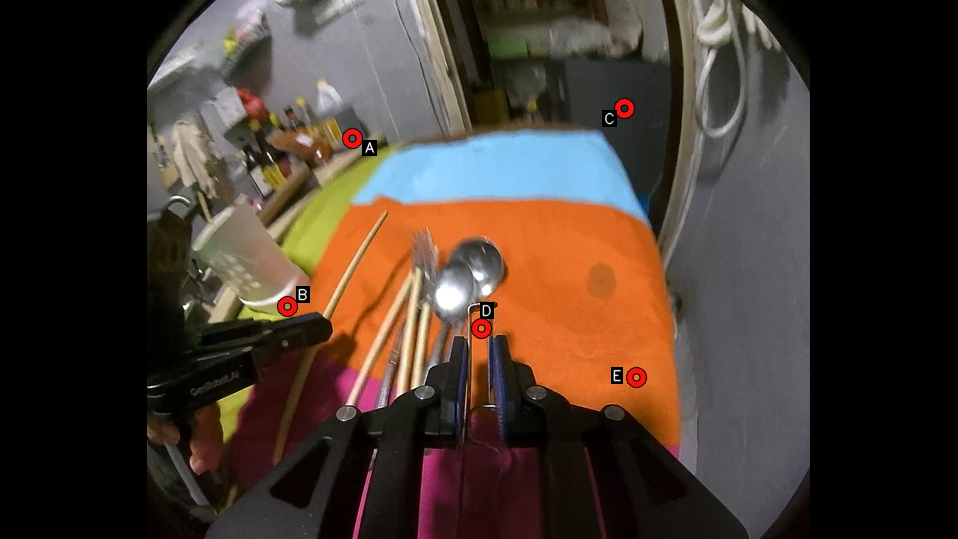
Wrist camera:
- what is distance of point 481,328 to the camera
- roughly 0.170 m
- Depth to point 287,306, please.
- roughly 0.228 m
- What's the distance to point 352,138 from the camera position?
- roughly 0.598 m
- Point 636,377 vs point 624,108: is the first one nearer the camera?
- yes
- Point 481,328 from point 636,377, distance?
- roughly 0.106 m
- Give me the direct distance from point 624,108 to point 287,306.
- roughly 1.177 m
